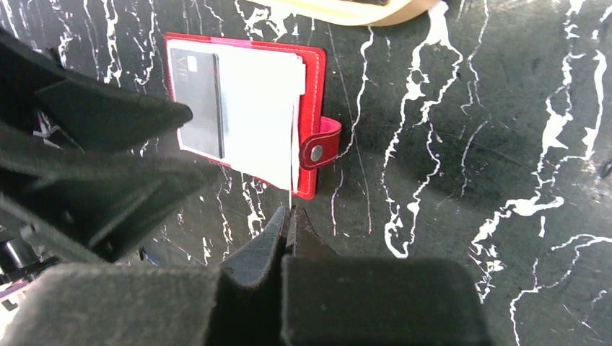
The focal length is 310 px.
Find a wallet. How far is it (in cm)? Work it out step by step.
Position in the image: (247, 83)
Edges: (244, 172), (257, 41)
Span in the image = √((257 - 244)² + (172 - 41)²) = 132 px
Real span ≈ 10.0 cm
Depth = focal length · real span / span in the image = 310 · 10.0 / 132 = 23.5 cm
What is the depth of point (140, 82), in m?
0.315
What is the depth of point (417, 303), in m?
0.031
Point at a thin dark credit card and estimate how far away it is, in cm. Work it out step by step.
Position in the image: (194, 65)
Edges: (193, 51), (200, 152)
Span in the image = √((200 - 193)² + (152 - 51)²) = 101 px
Real span ≈ 8.4 cm
Depth = focal length · real span / span in the image = 310 · 8.4 / 101 = 25.8 cm
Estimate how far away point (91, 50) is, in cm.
35.2
